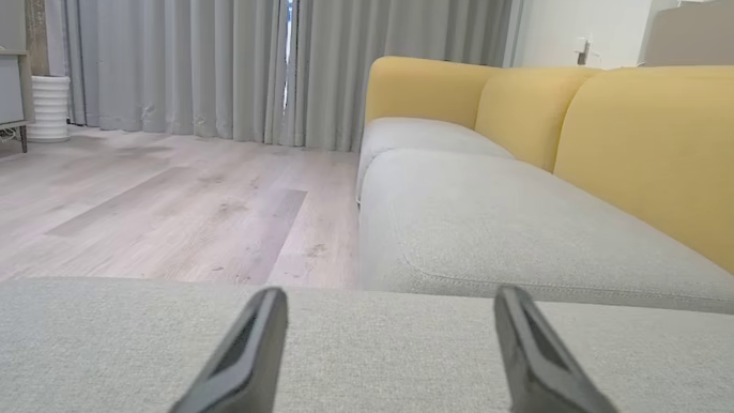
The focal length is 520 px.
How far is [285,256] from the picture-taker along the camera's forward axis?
5.353 ft

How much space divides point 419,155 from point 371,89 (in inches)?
61.88

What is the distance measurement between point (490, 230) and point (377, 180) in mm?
589

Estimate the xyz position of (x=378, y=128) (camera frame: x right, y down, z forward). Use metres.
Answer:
(0.054, -0.345, 2.397)

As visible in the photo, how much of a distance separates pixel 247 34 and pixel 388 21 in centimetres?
95.5

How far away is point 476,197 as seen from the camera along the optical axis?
0.976 metres

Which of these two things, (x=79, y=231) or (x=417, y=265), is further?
(x=79, y=231)

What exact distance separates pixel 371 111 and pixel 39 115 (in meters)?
1.840

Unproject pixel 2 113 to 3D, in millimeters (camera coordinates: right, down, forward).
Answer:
(-1715, -434, 2535)

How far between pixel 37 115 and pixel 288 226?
1933mm

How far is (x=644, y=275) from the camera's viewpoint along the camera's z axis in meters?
0.706

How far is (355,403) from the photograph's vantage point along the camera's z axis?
30.7 cm

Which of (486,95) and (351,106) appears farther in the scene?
(351,106)

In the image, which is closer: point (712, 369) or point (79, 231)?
point (712, 369)

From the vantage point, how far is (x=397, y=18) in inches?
143.34

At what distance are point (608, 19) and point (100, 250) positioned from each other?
6.684 feet

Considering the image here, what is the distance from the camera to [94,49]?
3.687 metres

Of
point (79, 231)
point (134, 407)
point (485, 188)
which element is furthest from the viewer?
point (79, 231)

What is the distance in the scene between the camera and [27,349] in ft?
1.157

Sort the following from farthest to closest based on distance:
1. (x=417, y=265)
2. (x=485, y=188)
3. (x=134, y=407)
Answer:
(x=485, y=188), (x=417, y=265), (x=134, y=407)

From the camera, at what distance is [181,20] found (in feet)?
11.976

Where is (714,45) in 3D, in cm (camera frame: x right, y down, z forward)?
(97.4, -45.4, 145.4)

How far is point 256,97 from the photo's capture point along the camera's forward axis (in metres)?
3.765
